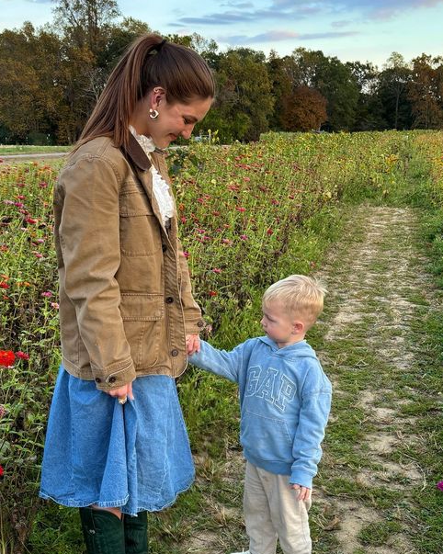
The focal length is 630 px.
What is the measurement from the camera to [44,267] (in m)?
3.71

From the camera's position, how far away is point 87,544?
2.15 m

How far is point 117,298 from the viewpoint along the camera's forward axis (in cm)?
182

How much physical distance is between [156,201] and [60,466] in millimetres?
929

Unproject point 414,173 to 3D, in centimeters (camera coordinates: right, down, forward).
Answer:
(446, -243, 1493)

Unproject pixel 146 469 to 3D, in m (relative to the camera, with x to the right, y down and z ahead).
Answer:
(-0.24, 0.62, 2.08)

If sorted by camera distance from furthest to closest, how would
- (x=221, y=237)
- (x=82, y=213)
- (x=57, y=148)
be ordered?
(x=57, y=148) → (x=221, y=237) → (x=82, y=213)

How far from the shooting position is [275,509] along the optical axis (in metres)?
2.51

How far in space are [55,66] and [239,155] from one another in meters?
32.3

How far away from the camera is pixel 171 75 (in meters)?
1.84

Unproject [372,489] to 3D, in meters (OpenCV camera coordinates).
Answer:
(0.73, 1.02, 3.19)

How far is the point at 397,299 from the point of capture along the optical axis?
20.0 feet

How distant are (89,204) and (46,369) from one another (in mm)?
1625

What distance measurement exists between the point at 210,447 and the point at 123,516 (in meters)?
1.21

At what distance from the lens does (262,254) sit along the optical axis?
5.62 m

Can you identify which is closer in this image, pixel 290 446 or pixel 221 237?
pixel 290 446

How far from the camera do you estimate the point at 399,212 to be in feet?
35.3

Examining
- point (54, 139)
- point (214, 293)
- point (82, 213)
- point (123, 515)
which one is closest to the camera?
point (82, 213)

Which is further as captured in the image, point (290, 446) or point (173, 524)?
point (173, 524)

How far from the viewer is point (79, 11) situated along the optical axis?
40.2 metres

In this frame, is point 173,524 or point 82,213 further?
point 173,524

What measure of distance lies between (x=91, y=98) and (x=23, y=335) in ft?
119

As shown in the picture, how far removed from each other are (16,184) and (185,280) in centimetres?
495
